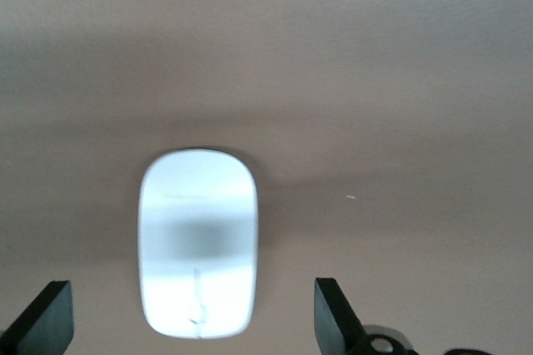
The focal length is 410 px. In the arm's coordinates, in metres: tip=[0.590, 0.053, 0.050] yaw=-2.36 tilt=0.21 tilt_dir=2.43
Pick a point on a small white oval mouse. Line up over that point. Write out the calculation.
Small white oval mouse: pixel (198, 211)
Spot straight below the gripper: (199, 228)
Error right in the picture ≈ 0.001 m
Error up in the picture ≈ 0.009 m
Picture right, in the arm's axes = (cos(yaw), sin(yaw)) = (cos(-2.36), sin(-2.36)) = (-0.710, -0.704)
Picture up, in the arm's axes = (-sin(yaw), cos(yaw)) = (0.704, -0.710)
Move = error right × picture right + error up × picture up = 0.001 × (-0.710, -0.704) + 0.009 × (0.704, -0.710) = (0.006, -0.007) m
Goal = tip + move = (0.590, 0.053) + (0.006, -0.007) = (0.596, 0.046) m
Distance to move = √(0.006² + (-0.007)²) = 0.009 m
Lined up before the move (within 0.02 m)? 0.009 < 0.02, so yes
